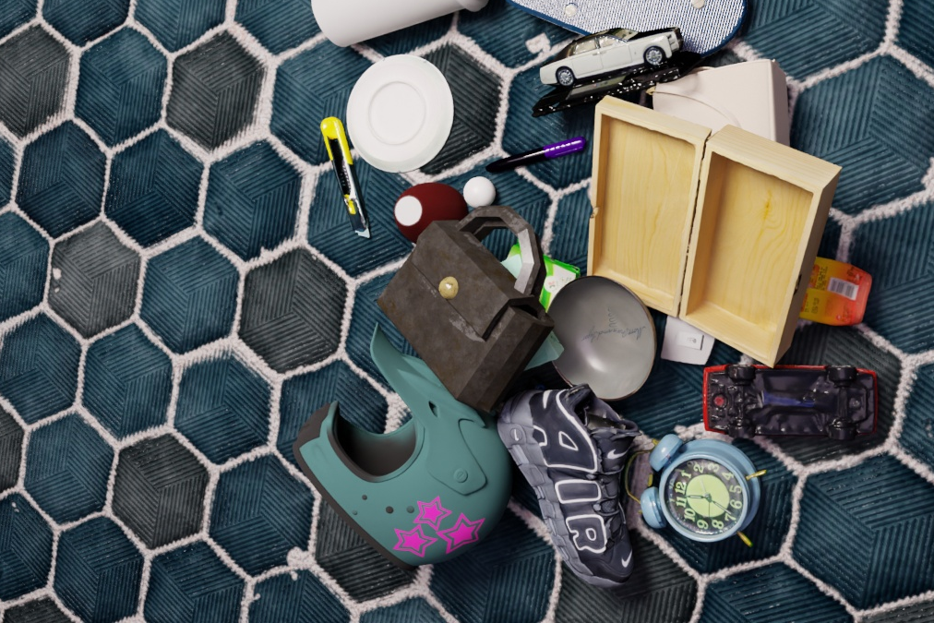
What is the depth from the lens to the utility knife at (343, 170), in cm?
114.0
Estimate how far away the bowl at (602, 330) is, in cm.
100.4
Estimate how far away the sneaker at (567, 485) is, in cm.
97.0
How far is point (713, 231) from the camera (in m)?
0.871
